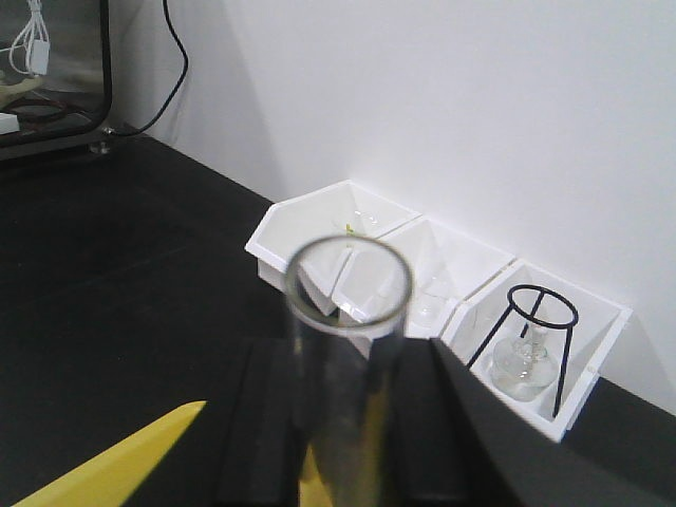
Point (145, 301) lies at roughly 718 mm from the camera.
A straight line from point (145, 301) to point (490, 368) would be 467 mm long.
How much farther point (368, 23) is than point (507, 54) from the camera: 115 mm.
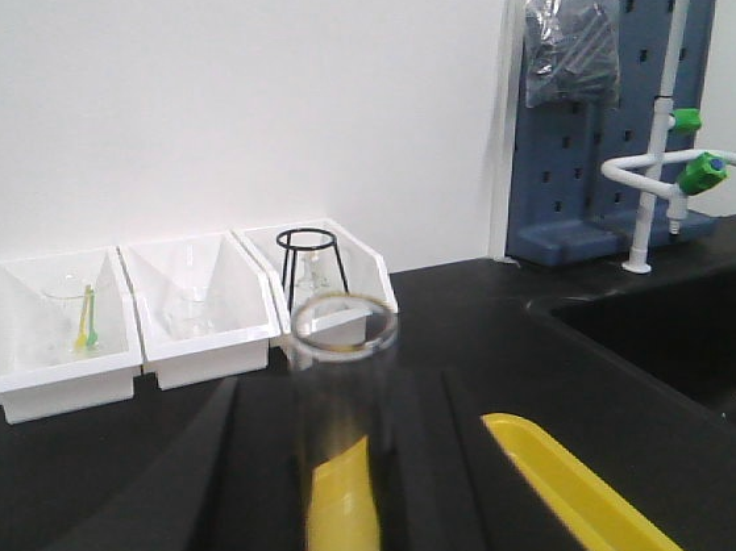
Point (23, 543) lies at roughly 536 mm from the camera.
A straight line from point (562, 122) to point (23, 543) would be 964 mm long.
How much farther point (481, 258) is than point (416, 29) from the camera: 200 mm.
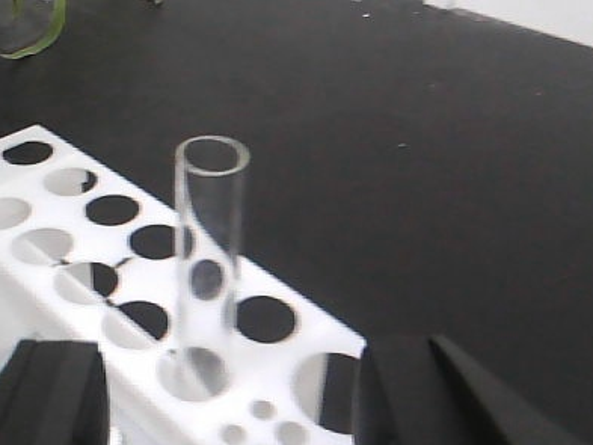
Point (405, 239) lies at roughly 479 mm from the camera.
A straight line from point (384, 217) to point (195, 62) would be 264 mm long.
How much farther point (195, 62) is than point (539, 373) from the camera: 264 mm.
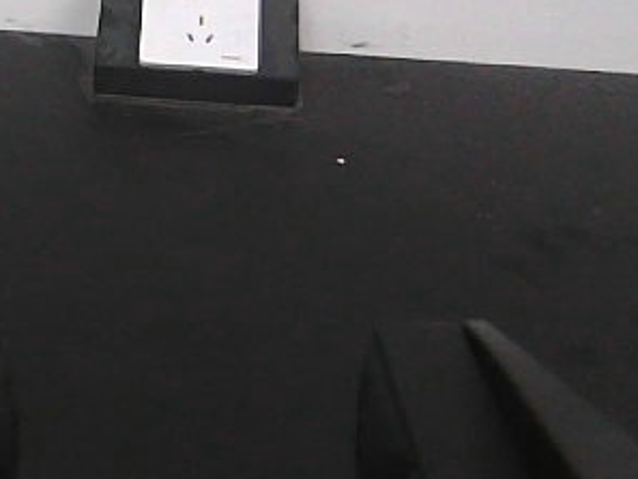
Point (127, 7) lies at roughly 744 mm from the camera.
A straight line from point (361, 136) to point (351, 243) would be 124 mm long.
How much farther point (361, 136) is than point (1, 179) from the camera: 100 mm.
